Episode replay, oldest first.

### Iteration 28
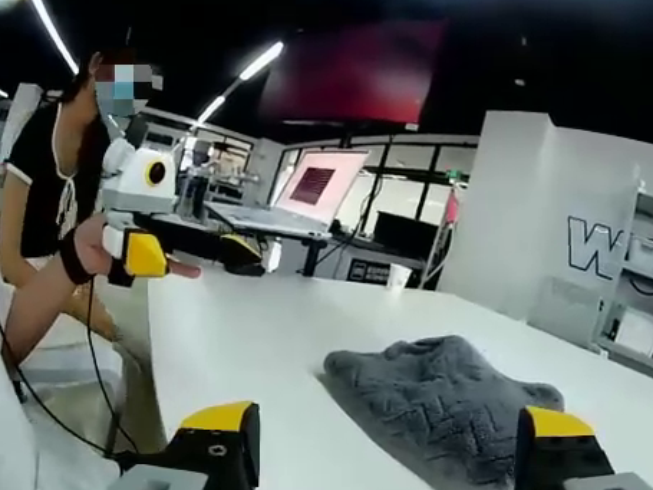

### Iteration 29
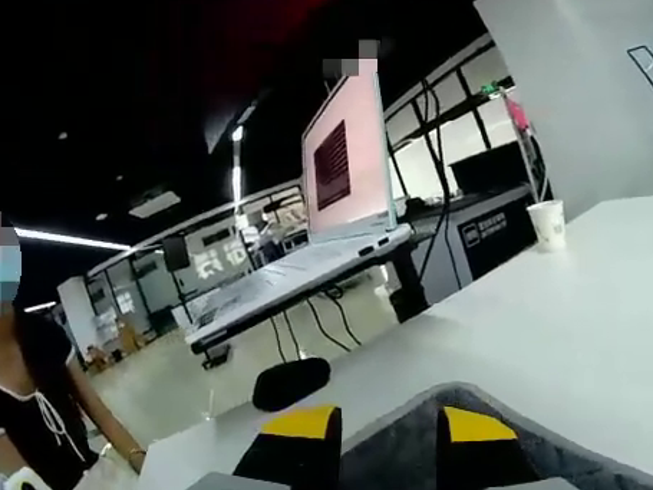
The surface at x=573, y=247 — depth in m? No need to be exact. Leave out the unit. 0.3
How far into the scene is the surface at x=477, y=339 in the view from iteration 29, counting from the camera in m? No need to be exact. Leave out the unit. 0.2
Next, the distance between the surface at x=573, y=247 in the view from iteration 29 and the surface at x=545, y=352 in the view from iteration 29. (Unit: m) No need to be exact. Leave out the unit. 0.2
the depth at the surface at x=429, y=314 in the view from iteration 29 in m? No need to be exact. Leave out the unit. 0.3
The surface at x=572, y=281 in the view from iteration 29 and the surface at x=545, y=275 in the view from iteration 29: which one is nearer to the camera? surface at x=572, y=281 in the view from iteration 29
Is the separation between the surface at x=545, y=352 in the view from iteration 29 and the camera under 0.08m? no
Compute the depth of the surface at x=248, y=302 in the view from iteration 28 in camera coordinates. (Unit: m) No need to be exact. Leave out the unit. 0.5
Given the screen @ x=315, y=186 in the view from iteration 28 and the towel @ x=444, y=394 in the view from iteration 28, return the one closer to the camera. towel
